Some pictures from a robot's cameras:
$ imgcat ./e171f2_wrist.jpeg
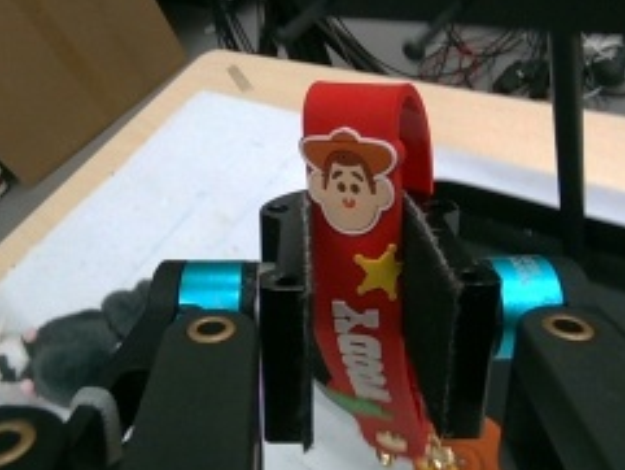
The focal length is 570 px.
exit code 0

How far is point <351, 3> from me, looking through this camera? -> The distance from the camera to point <351, 3> is 24.8 centimeters.
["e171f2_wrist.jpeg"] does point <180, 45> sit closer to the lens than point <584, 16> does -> No
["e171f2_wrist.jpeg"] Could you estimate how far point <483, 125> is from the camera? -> The camera sees point <483, 125> at a depth of 45.5 centimeters.
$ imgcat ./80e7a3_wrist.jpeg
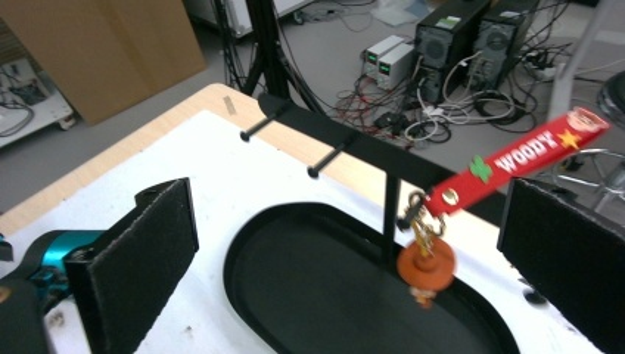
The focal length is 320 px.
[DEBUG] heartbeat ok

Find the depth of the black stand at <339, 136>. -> The camera is separated from the black stand at <339, 136> by 22.5 centimeters.
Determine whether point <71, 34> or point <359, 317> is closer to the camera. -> Between point <71, 34> and point <359, 317>, the one more in the foreground is point <359, 317>.
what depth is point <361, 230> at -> The depth of point <361, 230> is 36.3 centimeters.
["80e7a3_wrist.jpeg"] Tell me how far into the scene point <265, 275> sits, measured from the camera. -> The camera sees point <265, 275> at a depth of 36.0 centimeters.
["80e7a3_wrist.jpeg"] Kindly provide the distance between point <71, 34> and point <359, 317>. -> As the crow flies, point <71, 34> to point <359, 317> is 179.1 centimeters.
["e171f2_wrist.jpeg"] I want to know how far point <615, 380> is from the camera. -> The range from the camera to point <615, 380> is 5.8 centimeters.
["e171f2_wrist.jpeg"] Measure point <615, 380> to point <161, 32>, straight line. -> The distance of point <615, 380> from point <161, 32> is about 212.2 centimeters.
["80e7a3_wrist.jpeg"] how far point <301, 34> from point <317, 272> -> The actual distance between point <301, 34> and point <317, 272> is close to 208.0 centimeters.
